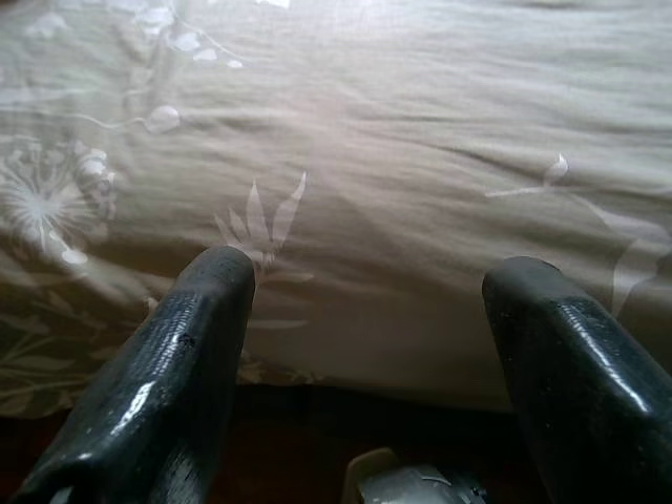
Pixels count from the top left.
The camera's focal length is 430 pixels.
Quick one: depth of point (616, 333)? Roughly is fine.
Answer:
Looks like 6 cm.
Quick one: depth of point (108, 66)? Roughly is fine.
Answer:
Looks like 29 cm.
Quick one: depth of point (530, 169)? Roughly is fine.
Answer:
Looks like 23 cm.
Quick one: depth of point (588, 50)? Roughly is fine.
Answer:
Looks like 28 cm.
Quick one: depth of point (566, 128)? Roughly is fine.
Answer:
Looks like 24 cm.
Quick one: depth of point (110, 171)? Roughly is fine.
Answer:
Looks like 25 cm.
